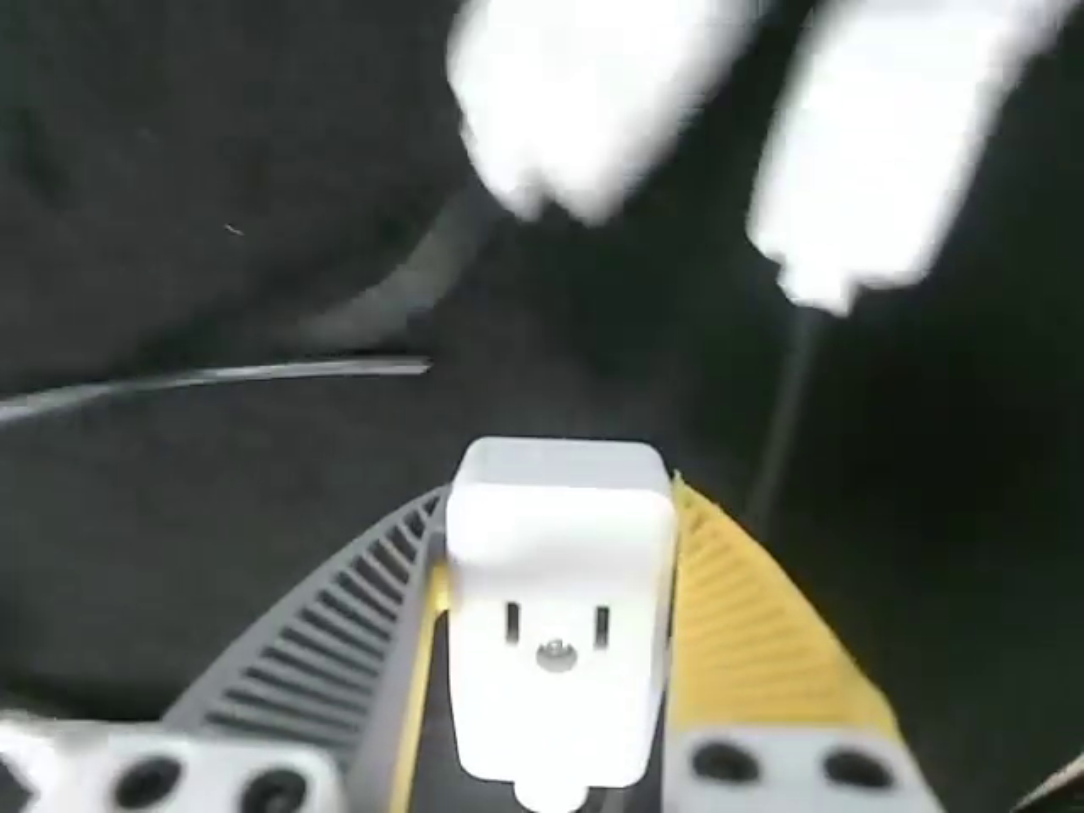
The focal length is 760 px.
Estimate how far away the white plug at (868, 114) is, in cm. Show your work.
Actual size ≈ 4.4 cm
Edge pixels: (794, 74), (973, 172)
Size in pixels = √((973 − 794)² + (172 − 74)²) = 204 px
Distance from the camera = focal length × actual size ÷ size in pixels = 760 × 4.4 ÷ 204 = 16.4 cm
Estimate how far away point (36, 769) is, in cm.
21.2
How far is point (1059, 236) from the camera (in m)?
0.17
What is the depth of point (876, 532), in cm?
19.2
